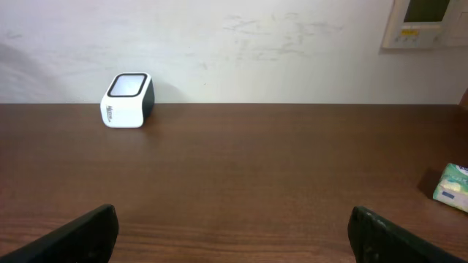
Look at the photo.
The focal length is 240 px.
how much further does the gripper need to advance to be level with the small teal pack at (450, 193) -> 179 mm.
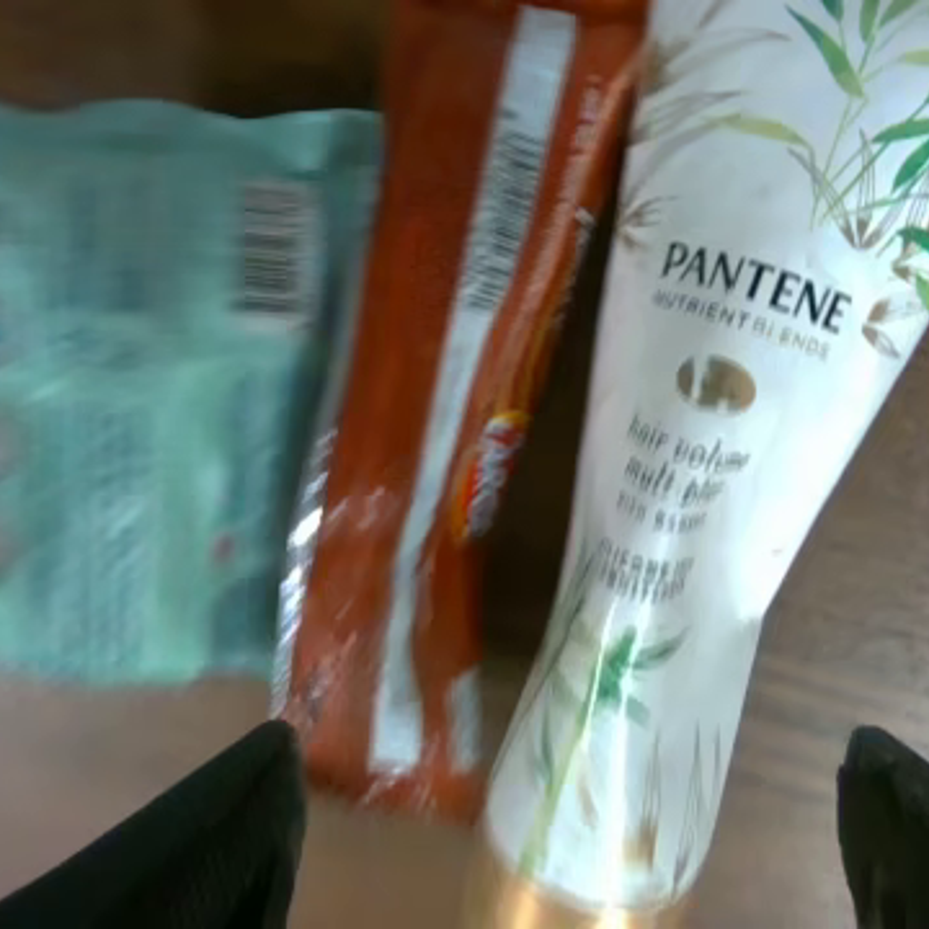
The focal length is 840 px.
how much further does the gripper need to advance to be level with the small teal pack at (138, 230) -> 72 mm.
